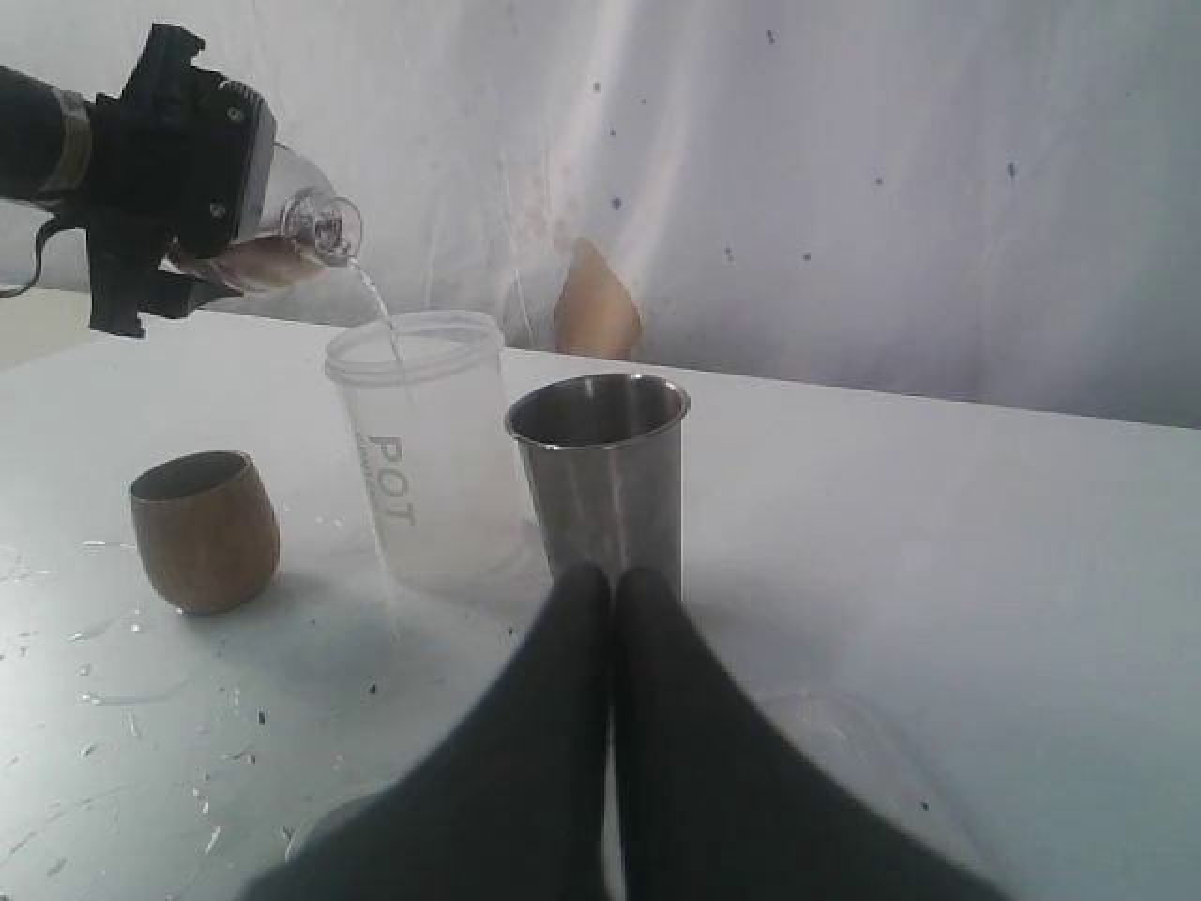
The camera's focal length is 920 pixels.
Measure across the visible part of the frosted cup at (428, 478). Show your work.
Physical size ≈ 16.7 cm
Opposite edges: (409, 314), (442, 586)
Size in the image = √((442 - 409)² + (586 - 314)²) = 274 px
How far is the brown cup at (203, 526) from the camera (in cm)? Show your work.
Physical size ≈ 9.4 cm
Opposite edges: (181, 459), (231, 608)
Size in the image = √((231 - 181)² + (608 - 459)²) = 157 px
Depth = focal length · physical size / size in the image = 920 · 9.4 / 157 = 55.1 cm
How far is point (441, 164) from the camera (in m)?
0.988
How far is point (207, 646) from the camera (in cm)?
50.8
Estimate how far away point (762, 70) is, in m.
0.786
